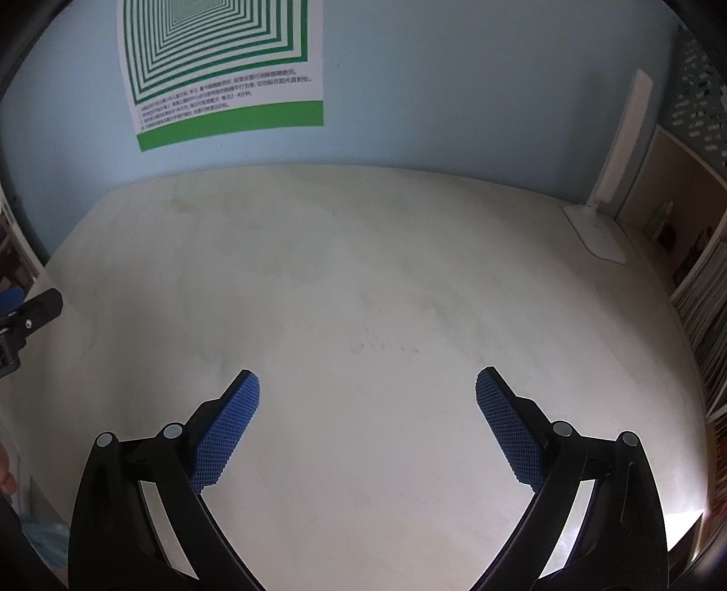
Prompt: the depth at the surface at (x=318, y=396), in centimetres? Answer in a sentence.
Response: In camera coordinates, the surface at (x=318, y=396) has a depth of 23 cm.

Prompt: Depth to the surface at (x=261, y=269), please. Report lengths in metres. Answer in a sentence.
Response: From the viewpoint of this photo, the surface at (x=261, y=269) is 0.33 m away.

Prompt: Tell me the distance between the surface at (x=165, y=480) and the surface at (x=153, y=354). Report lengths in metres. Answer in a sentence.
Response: From the surface at (x=165, y=480) to the surface at (x=153, y=354) it is 0.27 m.

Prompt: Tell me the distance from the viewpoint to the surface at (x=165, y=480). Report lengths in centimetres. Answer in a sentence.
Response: From where the picture was taken, the surface at (x=165, y=480) is about 5 cm away.

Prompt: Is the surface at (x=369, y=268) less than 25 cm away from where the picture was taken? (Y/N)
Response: N.

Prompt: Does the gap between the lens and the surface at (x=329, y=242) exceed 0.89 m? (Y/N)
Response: N.

